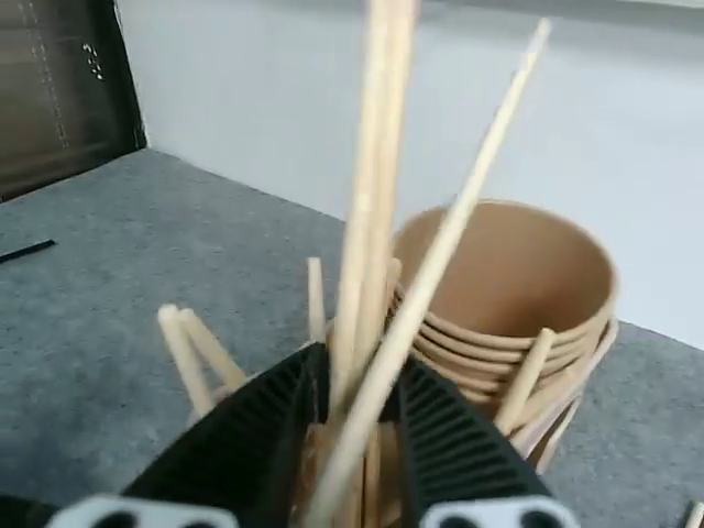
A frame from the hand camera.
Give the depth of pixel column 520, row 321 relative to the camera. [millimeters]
Around 202 millimeters.
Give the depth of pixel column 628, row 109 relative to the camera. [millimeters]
Around 334 millimeters.
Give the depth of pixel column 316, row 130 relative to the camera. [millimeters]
Around 496 millimeters.
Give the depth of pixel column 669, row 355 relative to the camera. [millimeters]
Around 377 millimeters.
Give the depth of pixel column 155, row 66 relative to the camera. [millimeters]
Around 591 millimeters.
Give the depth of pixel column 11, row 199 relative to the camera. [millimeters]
Around 548 millimeters.
